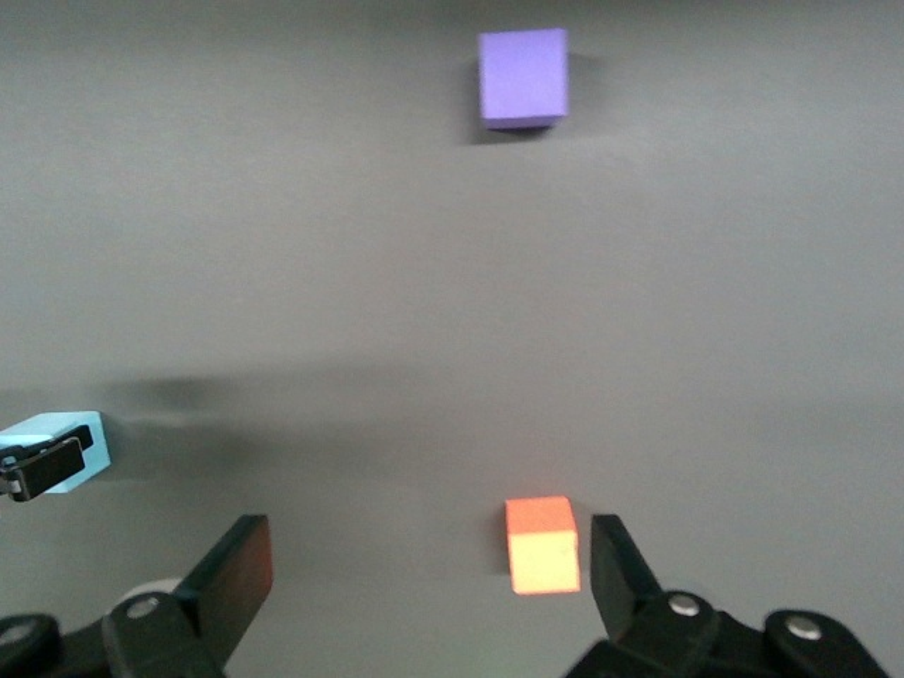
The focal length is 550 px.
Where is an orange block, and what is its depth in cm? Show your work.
Location: (543, 543)
Edges: (539, 498), (546, 594)
Apparent size = √((546 − 539)² + (594 − 498)²) = 96 px
True size ≈ 8.7 cm
Depth = focal length × true size ÷ apparent size = 550 × 8.7 ÷ 96 = 49.8 cm
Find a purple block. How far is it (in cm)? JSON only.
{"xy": [524, 76], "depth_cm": 40.3}
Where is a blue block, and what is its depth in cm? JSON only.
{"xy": [96, 456], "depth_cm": 53.4}
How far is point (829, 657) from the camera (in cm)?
8.9
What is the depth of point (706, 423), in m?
0.52
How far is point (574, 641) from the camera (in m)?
0.58
